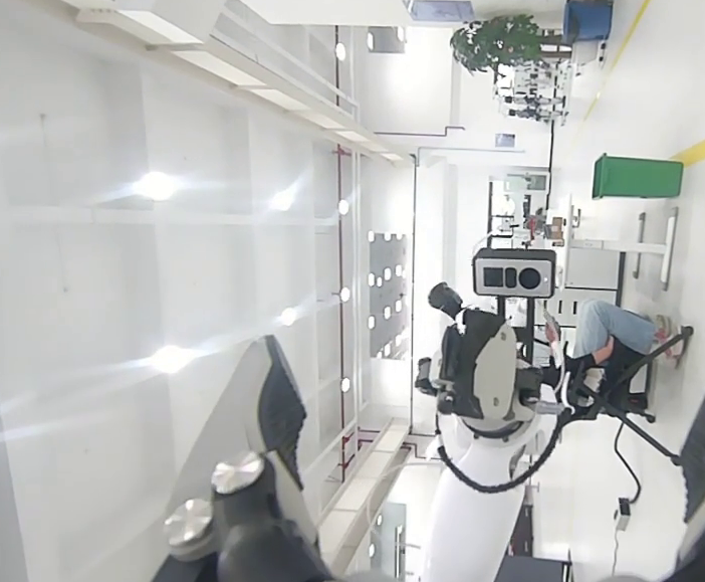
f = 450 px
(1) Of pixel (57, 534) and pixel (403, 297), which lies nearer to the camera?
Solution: Pixel (57, 534), I think.
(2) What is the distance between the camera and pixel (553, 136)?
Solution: Roughly 20.2 feet.
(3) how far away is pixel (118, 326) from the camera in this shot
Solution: It's roughly 16.2 feet from the lens.
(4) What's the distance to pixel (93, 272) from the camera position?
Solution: I'd say 15.8 feet.
